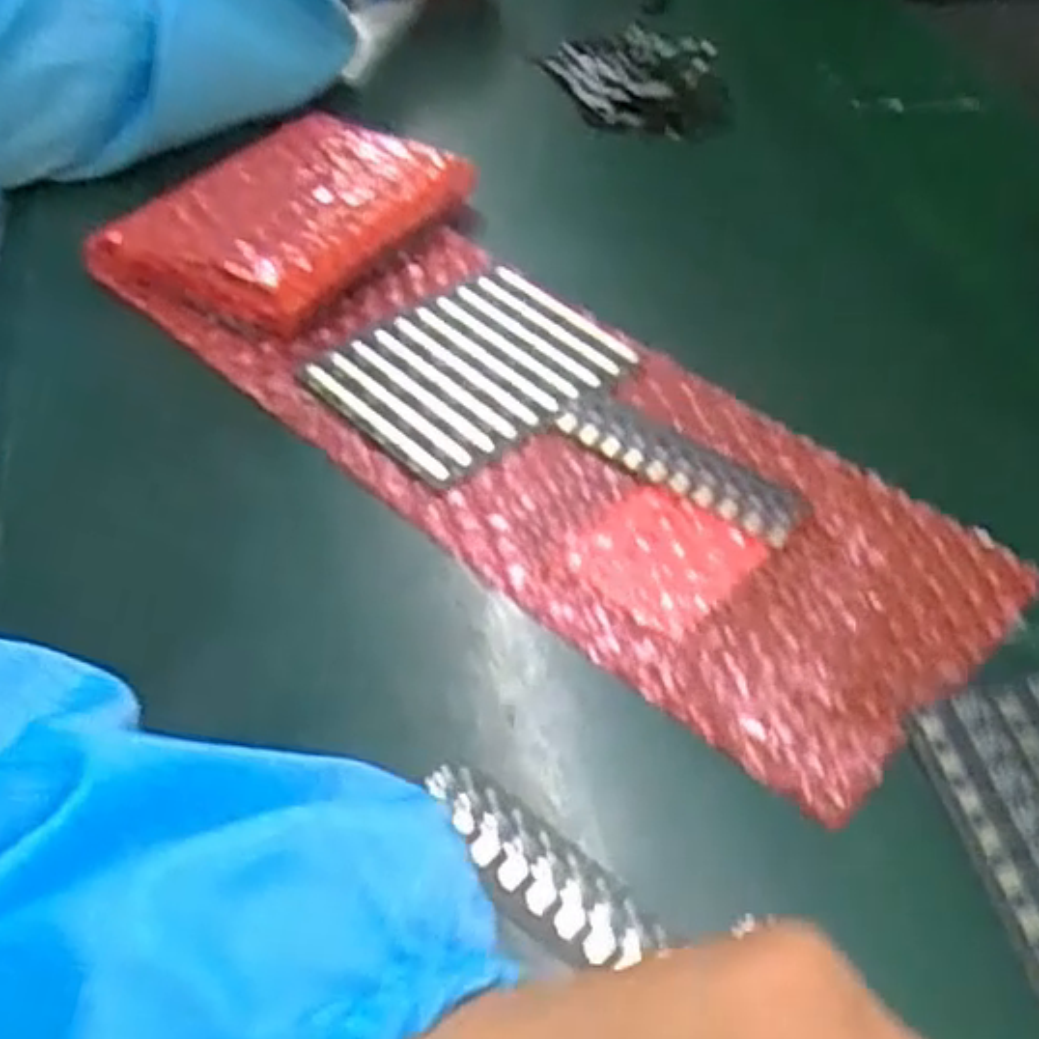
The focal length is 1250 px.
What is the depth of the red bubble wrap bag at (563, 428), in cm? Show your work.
Edge pixels: (193, 176), (932, 704)
Real size ≈ 33.4 cm
Apparent size = √((932 - 193)² + (704 - 176)²) = 908 px
Distance = focal length × real size / apparent size = 1250 × 33.4 / 908 = 46.0 cm
